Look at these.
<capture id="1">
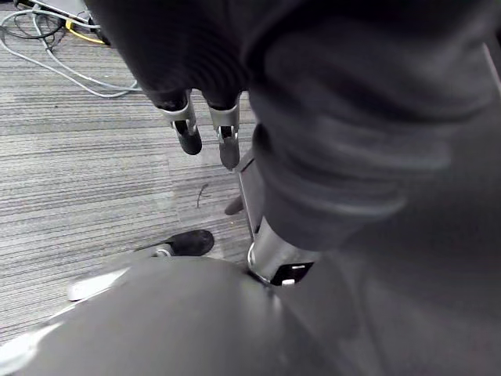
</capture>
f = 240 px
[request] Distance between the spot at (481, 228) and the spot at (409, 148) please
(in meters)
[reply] Approximately 0.094 metres
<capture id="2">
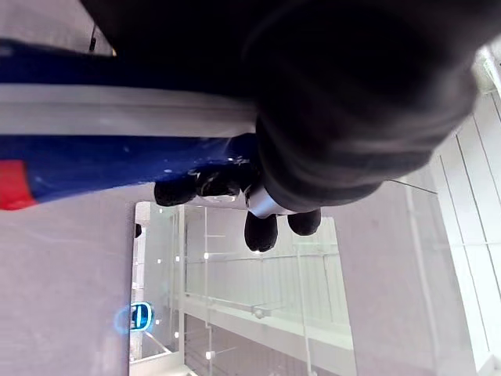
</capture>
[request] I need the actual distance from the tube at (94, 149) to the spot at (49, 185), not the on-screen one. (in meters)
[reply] Approximately 0.017 metres
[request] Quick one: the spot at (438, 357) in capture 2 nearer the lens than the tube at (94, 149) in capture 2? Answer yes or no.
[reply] No
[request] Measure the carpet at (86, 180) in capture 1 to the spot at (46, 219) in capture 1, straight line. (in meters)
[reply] Approximately 0.108 metres
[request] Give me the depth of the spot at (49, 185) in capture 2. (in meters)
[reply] Approximately 0.070 metres
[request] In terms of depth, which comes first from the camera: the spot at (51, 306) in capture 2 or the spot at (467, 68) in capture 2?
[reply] The spot at (467, 68) in capture 2
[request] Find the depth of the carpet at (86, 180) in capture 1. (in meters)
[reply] Approximately 0.526 metres
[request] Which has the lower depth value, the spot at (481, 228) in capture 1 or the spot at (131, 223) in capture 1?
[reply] The spot at (481, 228) in capture 1
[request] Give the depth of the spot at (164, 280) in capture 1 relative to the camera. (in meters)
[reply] Approximately 0.138 metres
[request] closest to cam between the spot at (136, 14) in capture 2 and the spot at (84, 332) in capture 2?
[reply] The spot at (136, 14) in capture 2
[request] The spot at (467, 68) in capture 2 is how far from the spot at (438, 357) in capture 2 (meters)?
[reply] Approximately 1.066 metres
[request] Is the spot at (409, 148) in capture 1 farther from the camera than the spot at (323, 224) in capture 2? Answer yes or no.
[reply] No
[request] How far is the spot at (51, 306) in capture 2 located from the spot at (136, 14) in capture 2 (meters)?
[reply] Approximately 0.400 metres
